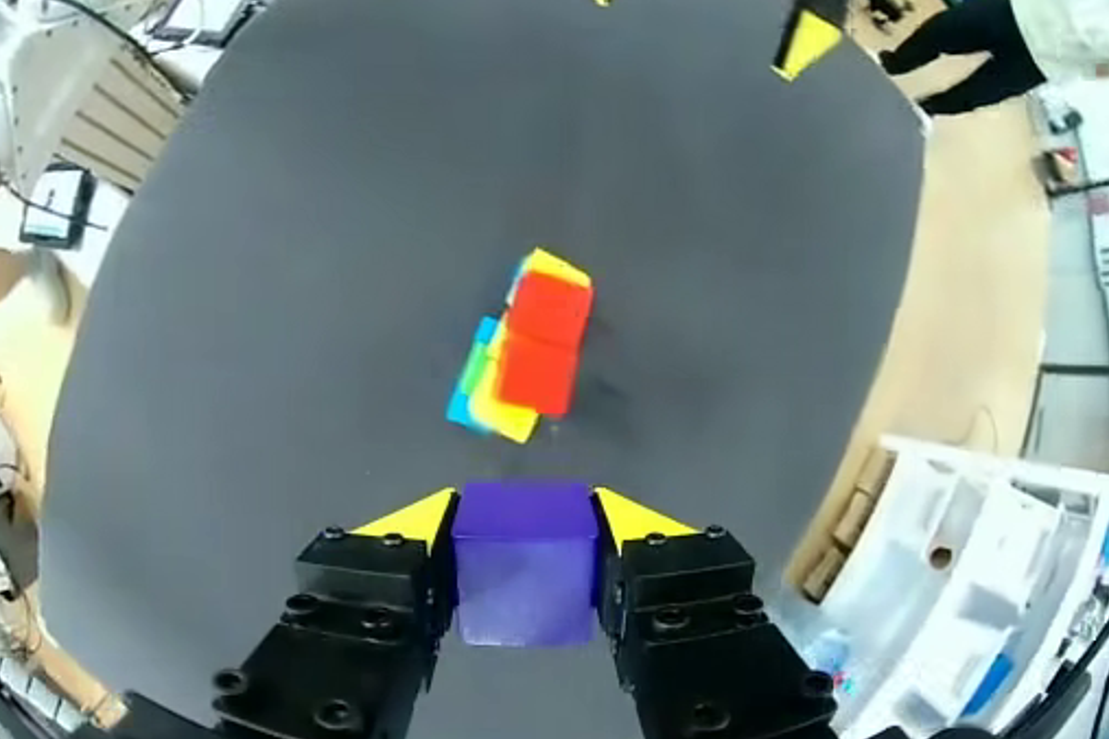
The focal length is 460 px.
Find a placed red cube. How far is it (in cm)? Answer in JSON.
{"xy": [550, 311], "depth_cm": 20.3}
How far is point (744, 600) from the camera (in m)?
0.063
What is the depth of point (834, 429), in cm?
36.8
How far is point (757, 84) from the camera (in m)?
0.362
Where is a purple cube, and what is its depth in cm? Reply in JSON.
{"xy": [523, 534], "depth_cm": 7.7}
